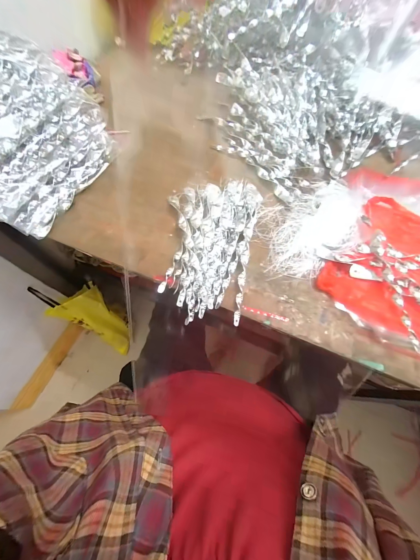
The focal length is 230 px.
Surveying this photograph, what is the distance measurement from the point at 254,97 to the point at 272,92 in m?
0.050

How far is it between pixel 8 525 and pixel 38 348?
3.073 feet

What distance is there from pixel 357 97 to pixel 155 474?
965mm

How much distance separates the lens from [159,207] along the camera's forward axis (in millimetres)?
571

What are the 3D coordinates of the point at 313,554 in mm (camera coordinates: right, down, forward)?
(80, 211, 175)

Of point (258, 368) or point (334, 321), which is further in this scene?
point (258, 368)

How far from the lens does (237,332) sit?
1068 mm

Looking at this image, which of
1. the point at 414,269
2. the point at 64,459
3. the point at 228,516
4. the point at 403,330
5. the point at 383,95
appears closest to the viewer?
the point at 228,516

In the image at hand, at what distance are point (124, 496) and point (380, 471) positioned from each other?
1172 millimetres

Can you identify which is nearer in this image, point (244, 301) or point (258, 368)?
point (244, 301)

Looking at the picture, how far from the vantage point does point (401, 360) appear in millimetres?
395

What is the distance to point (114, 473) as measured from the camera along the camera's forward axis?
0.182 meters

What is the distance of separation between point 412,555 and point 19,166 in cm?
70.8

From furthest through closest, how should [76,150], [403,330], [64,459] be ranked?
[76,150], [403,330], [64,459]

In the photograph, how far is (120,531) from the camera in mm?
166

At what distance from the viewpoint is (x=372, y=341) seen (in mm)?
407

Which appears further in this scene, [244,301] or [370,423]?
[370,423]

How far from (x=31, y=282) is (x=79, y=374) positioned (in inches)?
19.62

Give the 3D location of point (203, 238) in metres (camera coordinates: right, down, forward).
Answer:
(-0.013, -0.084, 0.466)

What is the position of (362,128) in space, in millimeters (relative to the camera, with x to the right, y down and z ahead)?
(433, -428, 647)

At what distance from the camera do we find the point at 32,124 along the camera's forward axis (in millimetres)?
431

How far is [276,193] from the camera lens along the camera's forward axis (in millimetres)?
568

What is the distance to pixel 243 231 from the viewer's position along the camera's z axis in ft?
1.580
